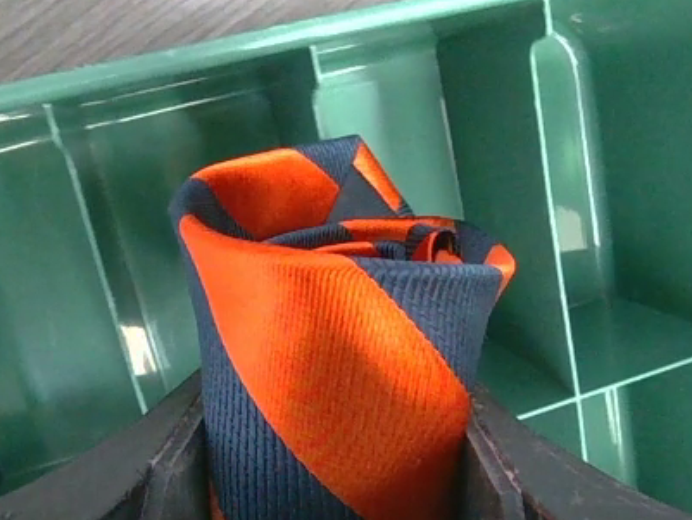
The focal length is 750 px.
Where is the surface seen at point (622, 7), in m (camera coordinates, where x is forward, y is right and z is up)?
(0.228, 0.084, 0.076)

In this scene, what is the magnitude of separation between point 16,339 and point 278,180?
145mm

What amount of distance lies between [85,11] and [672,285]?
21.4 cm

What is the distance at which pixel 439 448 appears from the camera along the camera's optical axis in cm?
10.9

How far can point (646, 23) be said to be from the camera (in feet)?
0.762

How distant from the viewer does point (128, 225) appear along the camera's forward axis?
0.798ft

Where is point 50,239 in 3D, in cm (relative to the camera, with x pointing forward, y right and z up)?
(23.8, -9.4, 0.7)

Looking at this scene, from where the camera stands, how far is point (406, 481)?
108mm

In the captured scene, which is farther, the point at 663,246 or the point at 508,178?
the point at 663,246

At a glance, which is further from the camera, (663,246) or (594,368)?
(663,246)

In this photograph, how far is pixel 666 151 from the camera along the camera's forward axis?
245mm

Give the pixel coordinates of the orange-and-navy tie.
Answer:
[339, 386]

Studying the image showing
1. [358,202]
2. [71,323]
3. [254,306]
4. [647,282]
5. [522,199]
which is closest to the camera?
[254,306]

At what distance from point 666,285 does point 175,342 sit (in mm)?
173

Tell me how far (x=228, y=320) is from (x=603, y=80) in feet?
0.682

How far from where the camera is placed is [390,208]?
0.461ft

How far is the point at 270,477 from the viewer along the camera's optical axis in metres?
0.108

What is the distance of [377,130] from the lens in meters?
0.258
